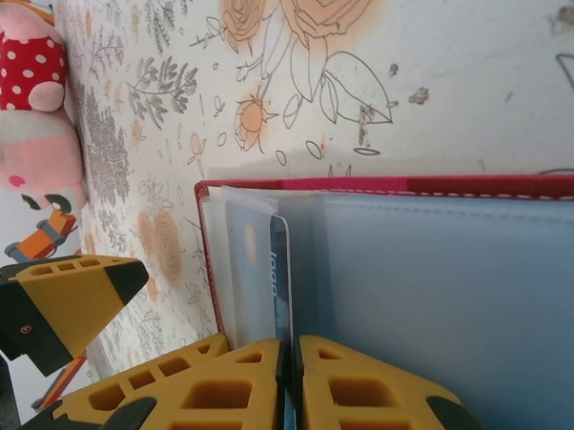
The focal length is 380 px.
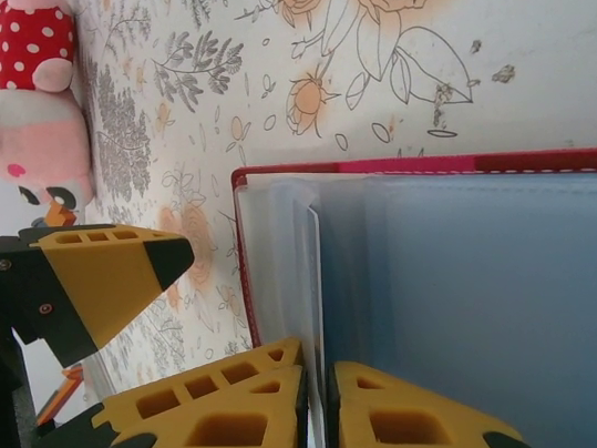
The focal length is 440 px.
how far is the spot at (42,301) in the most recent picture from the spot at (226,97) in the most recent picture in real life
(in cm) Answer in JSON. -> {"estimate_cm": 11.4}
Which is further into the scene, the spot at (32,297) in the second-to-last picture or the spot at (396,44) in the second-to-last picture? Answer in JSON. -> {"estimate": "spot at (32,297) in the second-to-last picture"}
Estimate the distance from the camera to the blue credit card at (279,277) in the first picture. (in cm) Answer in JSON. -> {"estimate_cm": 9.9}
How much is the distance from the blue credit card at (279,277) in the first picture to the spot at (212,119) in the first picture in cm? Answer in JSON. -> {"estimate_cm": 8.1}
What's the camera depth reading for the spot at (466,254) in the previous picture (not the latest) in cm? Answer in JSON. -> {"estimate_cm": 7.0}
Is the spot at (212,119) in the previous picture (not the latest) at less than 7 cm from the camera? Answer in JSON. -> {"estimate": false}
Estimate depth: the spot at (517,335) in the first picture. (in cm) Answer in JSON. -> {"estimate_cm": 6.5}
